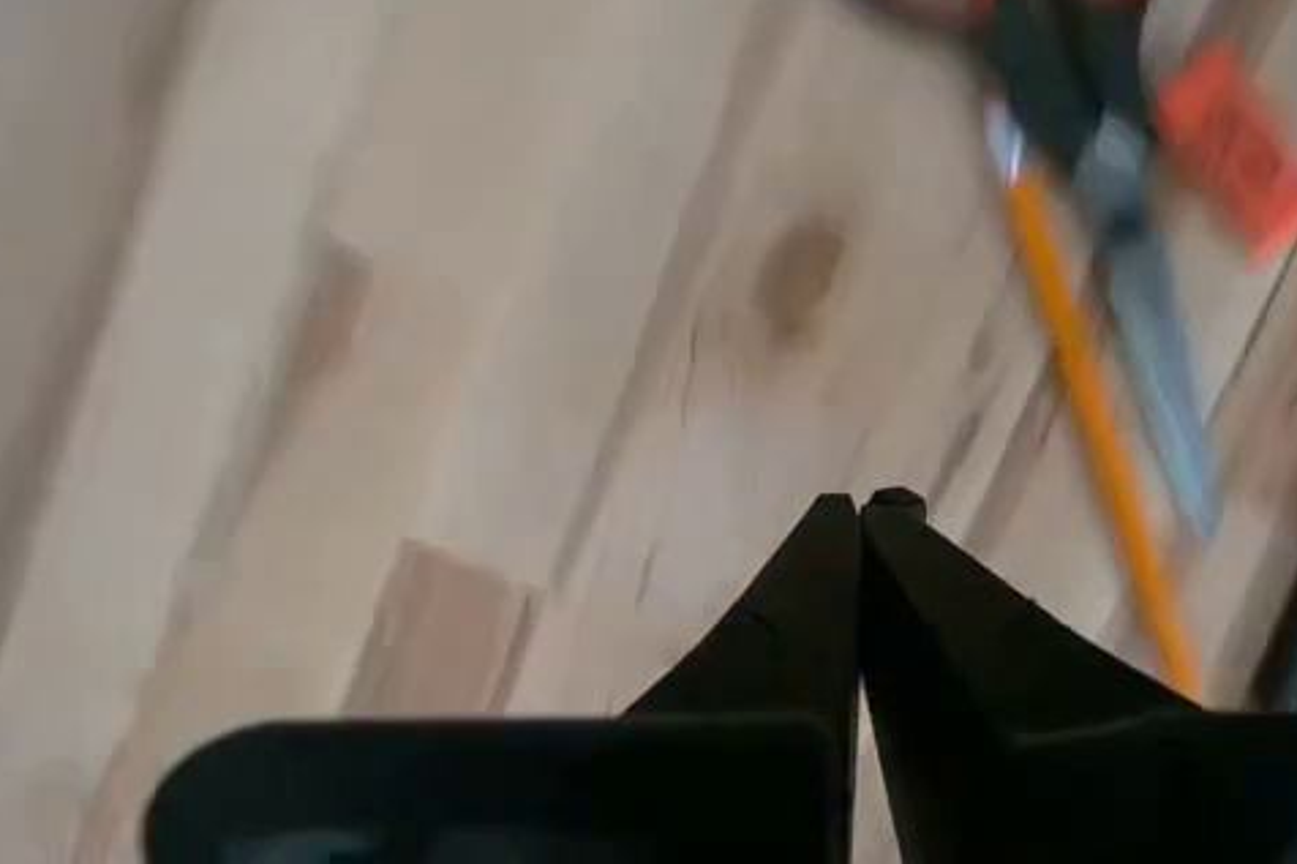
Which of the orange eraser or the scissors would come nearer the other if slid leftward in the camera's view?
=> The orange eraser.
If this photo were printed on thin paper and viewed through the back against a light, would the orange eraser appear to the left or right of the scissors?
=> Left.
Which half of a non-mirrored copy of this photo contains the scissor blade, right or left?
=> Right.
Starting from the centre of the picture, which direction leads away from the scissor blade, right or left?
=> Left.
Which side of the photo, top or bottom, should a crop start from so that the orange eraser disappears before the scissors?
=> Bottom.
